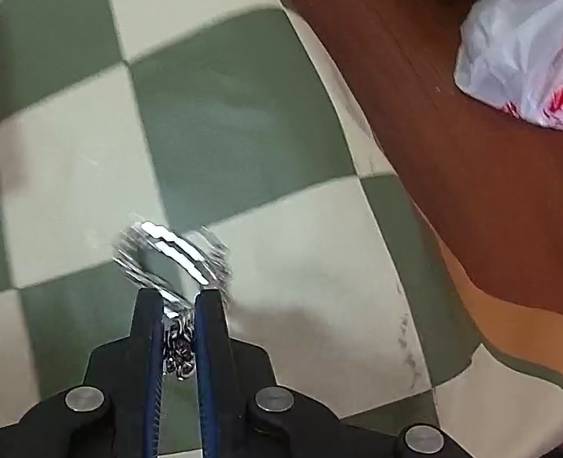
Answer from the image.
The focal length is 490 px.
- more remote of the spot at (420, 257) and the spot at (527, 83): spot at (527, 83)
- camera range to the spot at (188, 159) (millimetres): 184
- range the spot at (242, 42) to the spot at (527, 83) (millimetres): 455
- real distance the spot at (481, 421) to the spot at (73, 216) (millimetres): 182
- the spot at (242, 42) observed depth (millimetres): 187
